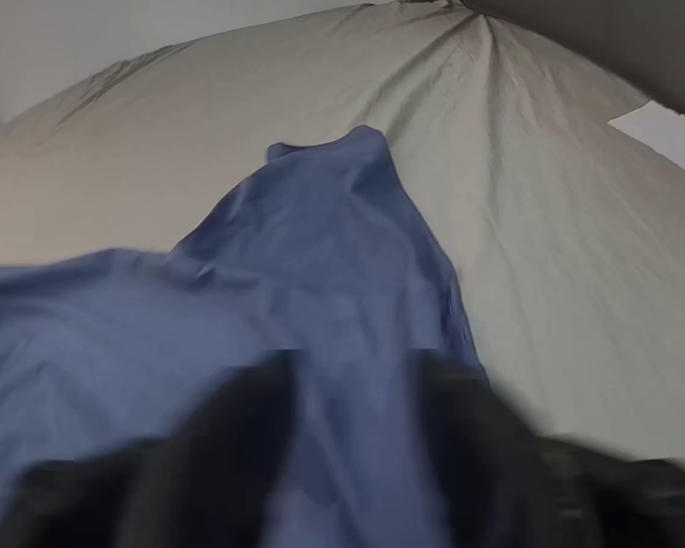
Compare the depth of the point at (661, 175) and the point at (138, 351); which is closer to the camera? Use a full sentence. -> For the point at (661, 175) versus the point at (138, 351), closer to the camera is the point at (138, 351).
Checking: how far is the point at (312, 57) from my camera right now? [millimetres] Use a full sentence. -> From the viewpoint of this photo, the point at (312, 57) is 571 mm away.
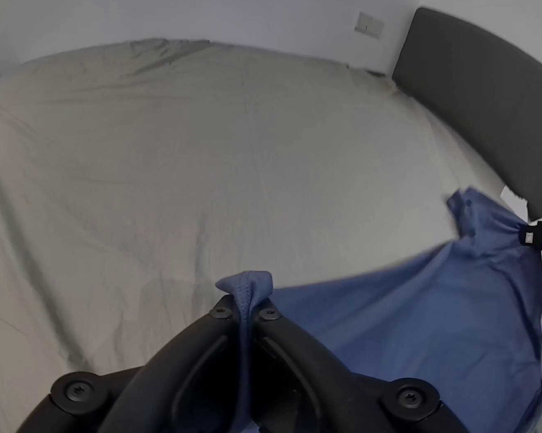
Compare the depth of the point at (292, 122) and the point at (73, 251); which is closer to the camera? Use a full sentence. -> For the point at (292, 122) versus the point at (73, 251), closer to the camera is the point at (73, 251).
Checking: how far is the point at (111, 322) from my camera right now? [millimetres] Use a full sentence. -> From the viewpoint of this photo, the point at (111, 322) is 159 mm away.
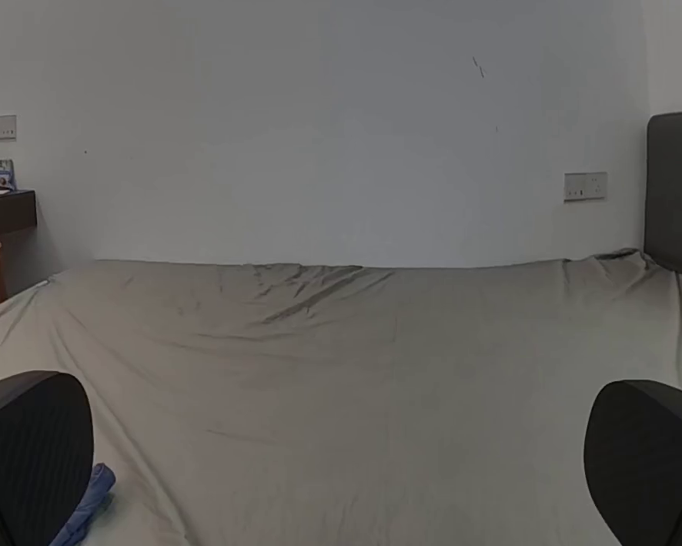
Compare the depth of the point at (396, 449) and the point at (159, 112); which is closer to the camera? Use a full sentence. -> For the point at (396, 449) versus the point at (159, 112), closer to the camera is the point at (396, 449).
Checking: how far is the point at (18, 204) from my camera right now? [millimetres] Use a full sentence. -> From the viewpoint of this photo, the point at (18, 204) is 1317 mm away.
